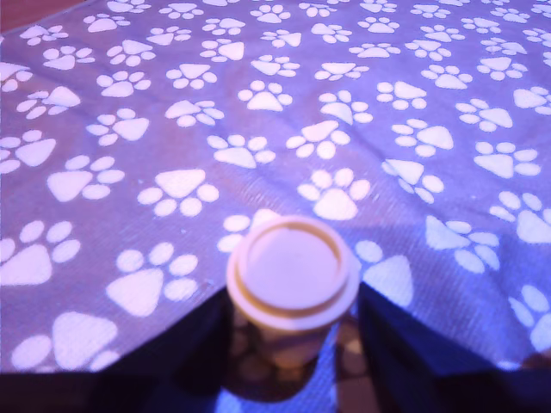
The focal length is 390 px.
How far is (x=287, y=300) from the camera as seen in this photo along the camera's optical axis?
96 mm

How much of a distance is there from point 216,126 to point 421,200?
114 mm

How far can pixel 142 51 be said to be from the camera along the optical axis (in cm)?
27.0

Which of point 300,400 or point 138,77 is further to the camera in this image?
point 138,77

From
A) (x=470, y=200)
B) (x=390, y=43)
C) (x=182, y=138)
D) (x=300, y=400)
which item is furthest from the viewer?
(x=390, y=43)

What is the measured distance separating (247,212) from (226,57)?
146 mm

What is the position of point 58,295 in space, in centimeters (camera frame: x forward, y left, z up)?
(14.0, 7.9, -3.1)

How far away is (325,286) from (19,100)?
0.220m

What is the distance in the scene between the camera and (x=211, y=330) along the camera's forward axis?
0.100 m

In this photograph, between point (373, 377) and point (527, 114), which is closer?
point (373, 377)

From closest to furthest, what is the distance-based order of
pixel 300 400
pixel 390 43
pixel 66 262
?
1. pixel 300 400
2. pixel 66 262
3. pixel 390 43

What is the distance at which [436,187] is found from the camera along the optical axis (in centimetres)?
18.7

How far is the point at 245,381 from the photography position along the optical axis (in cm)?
12.2

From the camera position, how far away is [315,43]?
0.288 meters

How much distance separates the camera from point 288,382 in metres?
0.123

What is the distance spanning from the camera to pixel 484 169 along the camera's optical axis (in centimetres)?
19.7

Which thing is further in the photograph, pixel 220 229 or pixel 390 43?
pixel 390 43

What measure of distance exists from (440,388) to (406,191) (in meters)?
0.119

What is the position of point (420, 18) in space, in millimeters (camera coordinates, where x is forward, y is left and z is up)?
(328, -119, 161)

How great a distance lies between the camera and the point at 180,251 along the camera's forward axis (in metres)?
0.156

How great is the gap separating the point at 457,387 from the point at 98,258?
0.133m

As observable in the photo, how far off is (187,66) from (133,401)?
0.768 feet

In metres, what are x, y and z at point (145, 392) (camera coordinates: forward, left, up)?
(0.068, 0.023, -0.032)
